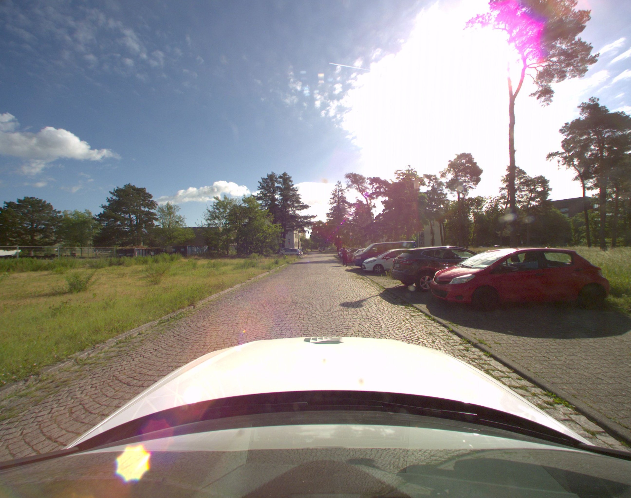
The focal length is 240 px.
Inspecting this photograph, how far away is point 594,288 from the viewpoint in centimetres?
570

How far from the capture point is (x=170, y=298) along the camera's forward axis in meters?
6.62

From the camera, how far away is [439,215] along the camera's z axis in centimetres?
6954

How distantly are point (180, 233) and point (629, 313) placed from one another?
73.7 metres

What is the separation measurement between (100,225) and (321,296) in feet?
245

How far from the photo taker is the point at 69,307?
19.1ft

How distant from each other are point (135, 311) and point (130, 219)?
72065 mm

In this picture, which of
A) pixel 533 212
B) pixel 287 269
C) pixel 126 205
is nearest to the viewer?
pixel 287 269

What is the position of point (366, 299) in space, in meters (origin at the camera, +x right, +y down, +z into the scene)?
(1.39, 1.51, 6.98)

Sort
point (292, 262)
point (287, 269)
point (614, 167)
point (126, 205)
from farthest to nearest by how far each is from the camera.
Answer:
point (126, 205), point (614, 167), point (292, 262), point (287, 269)

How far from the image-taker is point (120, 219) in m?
55.9

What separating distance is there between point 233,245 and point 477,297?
117 ft

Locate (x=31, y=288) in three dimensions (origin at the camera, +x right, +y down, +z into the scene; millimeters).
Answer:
(-11351, 1596, 9284)

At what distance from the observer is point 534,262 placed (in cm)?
589

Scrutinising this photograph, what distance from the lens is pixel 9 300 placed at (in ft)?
23.8

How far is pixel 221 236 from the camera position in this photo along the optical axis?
3674cm

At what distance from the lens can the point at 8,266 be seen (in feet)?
49.5

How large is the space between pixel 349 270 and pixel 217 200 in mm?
31444

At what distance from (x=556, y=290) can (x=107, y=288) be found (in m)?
15.1

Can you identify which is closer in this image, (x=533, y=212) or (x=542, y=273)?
(x=542, y=273)

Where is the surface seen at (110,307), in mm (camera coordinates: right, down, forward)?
(-5427, 1524, 6113)

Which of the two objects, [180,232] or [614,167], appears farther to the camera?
[180,232]

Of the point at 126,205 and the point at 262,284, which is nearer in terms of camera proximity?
the point at 262,284
